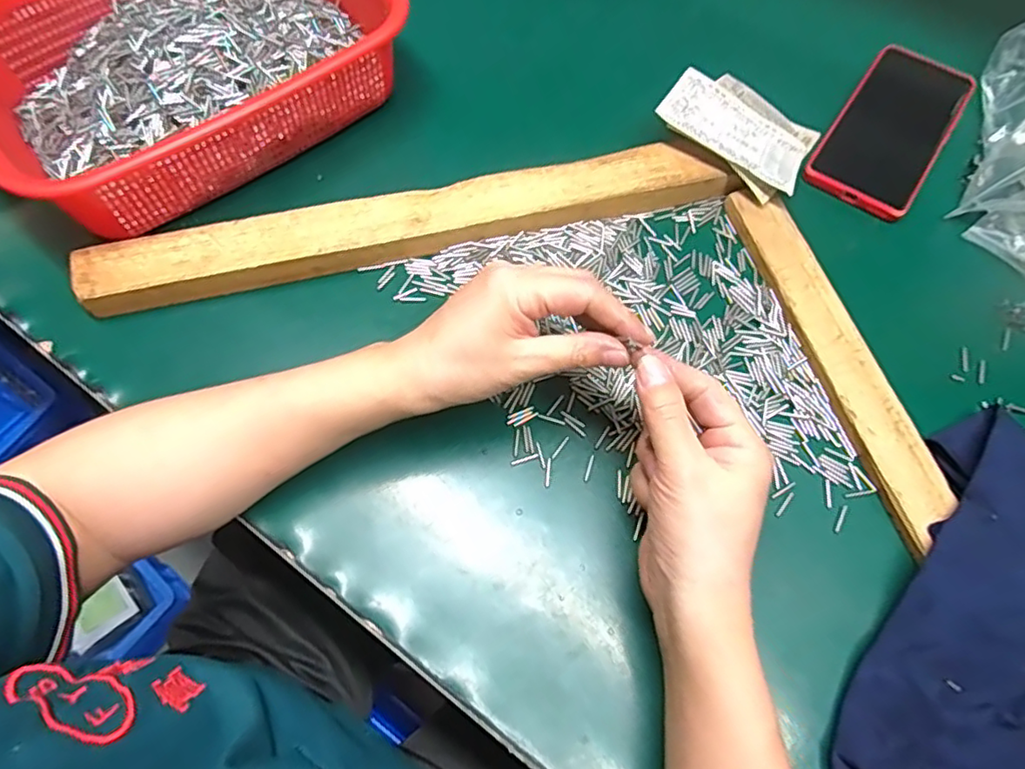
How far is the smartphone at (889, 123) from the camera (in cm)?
46.9
